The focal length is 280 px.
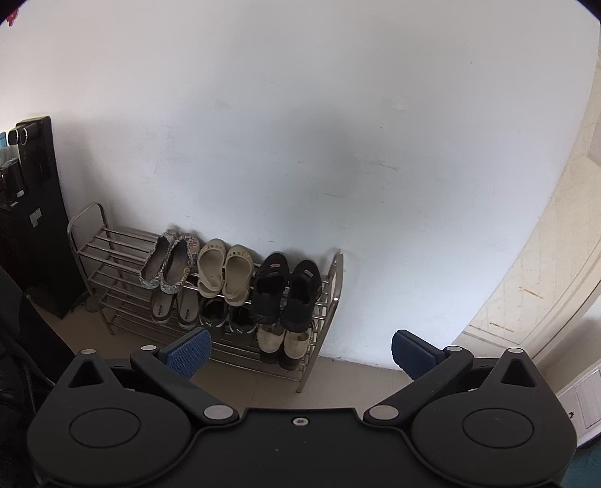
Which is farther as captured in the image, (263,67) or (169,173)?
(169,173)

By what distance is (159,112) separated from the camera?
71.1 cm

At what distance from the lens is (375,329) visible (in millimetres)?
1164

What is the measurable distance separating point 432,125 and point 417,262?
0.459 meters

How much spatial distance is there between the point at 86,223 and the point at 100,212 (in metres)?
0.229

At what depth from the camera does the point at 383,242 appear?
2.913 ft

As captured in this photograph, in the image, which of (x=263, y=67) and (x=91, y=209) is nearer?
(x=263, y=67)

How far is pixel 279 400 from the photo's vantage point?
3.668 feet

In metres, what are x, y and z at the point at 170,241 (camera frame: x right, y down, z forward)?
(-0.455, -0.079, 0.896)

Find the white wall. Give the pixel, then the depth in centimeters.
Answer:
[301,131], 71.7 centimeters

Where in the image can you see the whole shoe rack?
(113,259)

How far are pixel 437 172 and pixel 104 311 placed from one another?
155.5 centimetres

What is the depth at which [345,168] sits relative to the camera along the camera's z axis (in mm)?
764

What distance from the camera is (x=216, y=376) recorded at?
1.141 m

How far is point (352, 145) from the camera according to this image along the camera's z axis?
72.0cm

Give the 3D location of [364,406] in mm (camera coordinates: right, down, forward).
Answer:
(277, 646, 1156)

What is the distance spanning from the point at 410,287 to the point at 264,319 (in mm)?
544

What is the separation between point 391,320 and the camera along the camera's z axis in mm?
1110

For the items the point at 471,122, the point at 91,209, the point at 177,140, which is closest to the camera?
the point at 471,122
